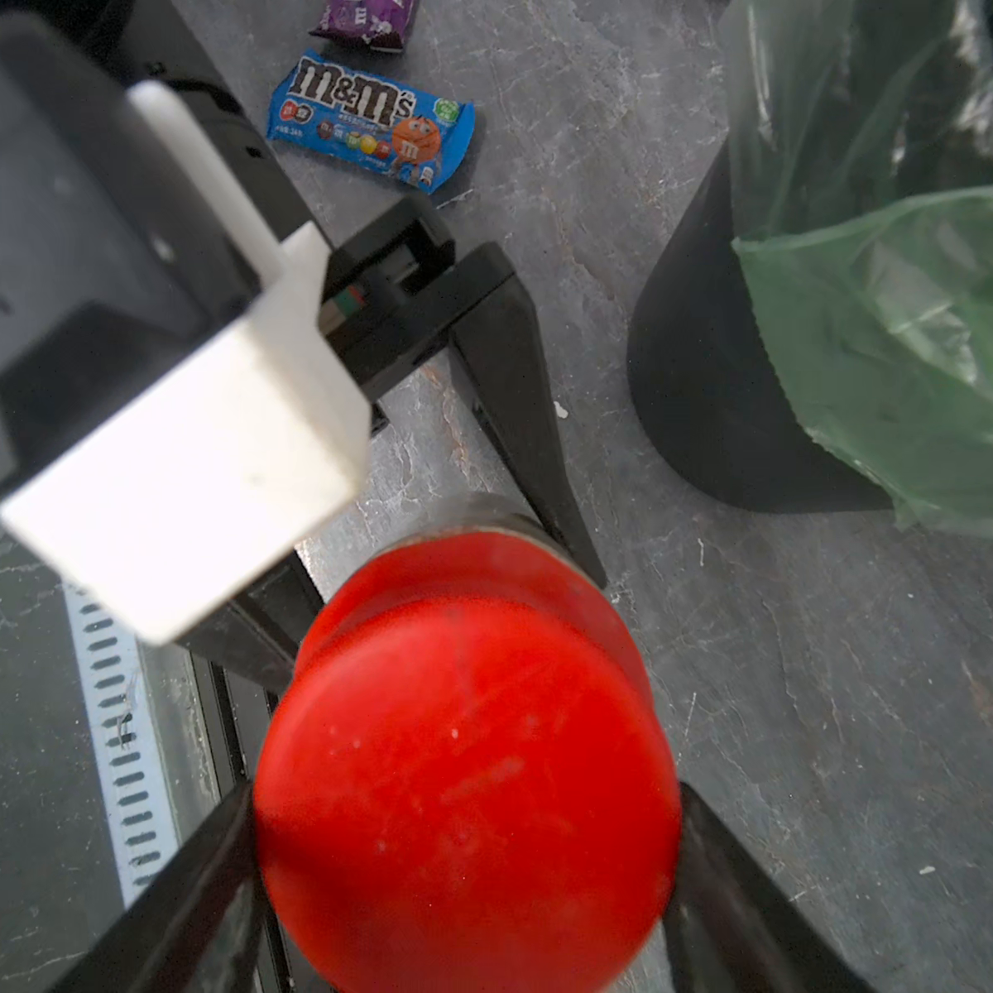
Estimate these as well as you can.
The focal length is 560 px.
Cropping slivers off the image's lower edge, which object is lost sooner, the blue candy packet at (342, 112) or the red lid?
the red lid
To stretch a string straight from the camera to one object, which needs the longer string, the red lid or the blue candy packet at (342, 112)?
the blue candy packet
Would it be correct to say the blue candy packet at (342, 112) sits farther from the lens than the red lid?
yes
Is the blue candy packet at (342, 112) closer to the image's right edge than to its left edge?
no
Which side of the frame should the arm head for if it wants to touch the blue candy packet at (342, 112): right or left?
left
